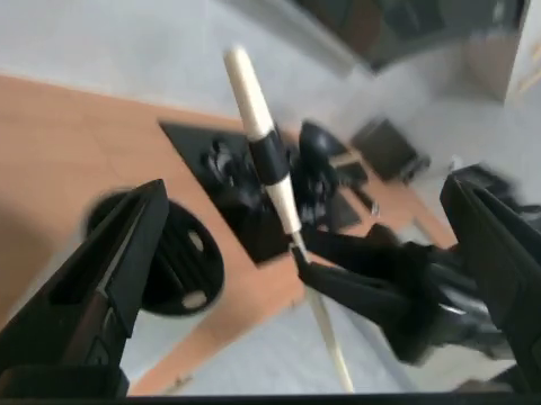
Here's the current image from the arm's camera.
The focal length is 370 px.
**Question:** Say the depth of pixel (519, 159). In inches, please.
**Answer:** 74 inches

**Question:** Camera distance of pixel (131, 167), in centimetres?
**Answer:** 69 centimetres

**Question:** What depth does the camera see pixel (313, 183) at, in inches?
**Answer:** 40 inches

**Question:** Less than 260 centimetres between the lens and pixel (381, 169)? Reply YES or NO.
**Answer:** YES

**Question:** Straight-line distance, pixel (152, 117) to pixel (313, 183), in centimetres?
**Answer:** 46 centimetres

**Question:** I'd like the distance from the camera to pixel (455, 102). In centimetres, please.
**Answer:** 200 centimetres

